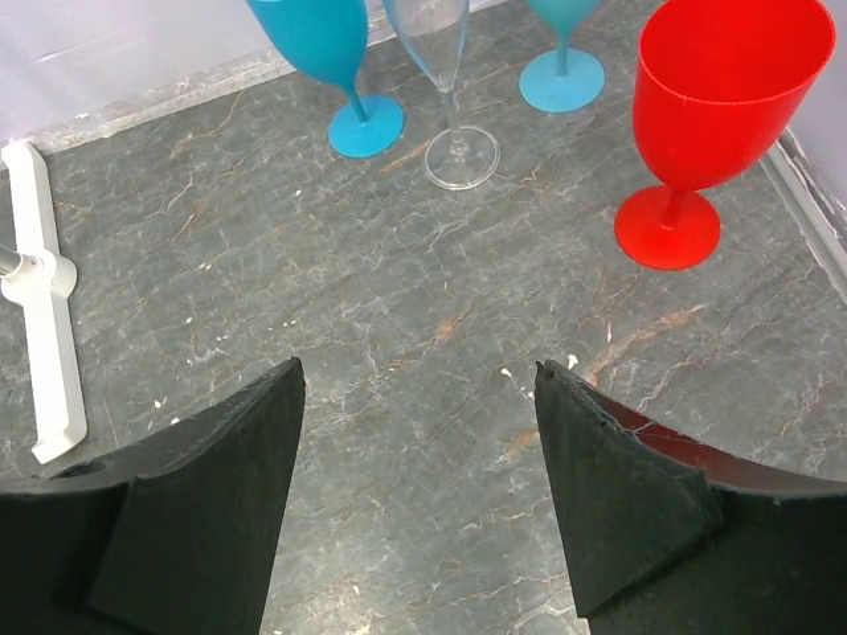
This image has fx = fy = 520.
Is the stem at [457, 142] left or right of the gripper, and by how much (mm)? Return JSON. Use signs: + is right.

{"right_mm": 33}

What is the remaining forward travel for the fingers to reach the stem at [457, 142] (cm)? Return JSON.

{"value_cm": 33.0}

